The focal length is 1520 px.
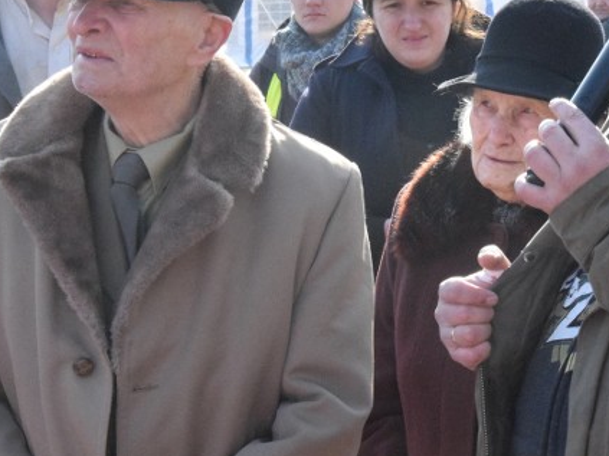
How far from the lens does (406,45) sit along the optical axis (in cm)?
465

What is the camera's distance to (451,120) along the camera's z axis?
4.53 metres

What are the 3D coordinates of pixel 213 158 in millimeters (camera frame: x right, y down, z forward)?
(-159, -122, 2688)

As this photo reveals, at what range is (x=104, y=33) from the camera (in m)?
2.73

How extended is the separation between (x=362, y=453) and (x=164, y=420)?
734 mm

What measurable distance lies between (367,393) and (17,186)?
2.35 ft

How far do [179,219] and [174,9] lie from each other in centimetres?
41

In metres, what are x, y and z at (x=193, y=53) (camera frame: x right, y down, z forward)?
(-0.20, -0.32, 2.79)

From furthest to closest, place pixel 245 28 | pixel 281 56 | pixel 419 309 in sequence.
pixel 245 28 > pixel 281 56 > pixel 419 309

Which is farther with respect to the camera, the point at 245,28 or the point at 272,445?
the point at 245,28

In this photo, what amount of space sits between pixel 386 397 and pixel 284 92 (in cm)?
284

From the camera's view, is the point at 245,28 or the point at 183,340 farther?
the point at 245,28

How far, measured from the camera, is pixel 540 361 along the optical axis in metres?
2.60

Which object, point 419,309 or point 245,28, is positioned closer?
point 419,309

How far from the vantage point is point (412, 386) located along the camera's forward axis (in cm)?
314

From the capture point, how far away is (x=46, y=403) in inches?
104

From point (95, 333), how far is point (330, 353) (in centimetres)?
41

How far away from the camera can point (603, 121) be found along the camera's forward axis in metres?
2.96

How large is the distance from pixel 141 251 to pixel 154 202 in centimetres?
16

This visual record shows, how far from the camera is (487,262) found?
276 centimetres

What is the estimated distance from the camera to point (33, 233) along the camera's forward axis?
262cm

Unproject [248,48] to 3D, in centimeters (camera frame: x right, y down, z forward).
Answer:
(-72, -230, 1951)

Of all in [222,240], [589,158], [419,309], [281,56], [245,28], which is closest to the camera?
[589,158]
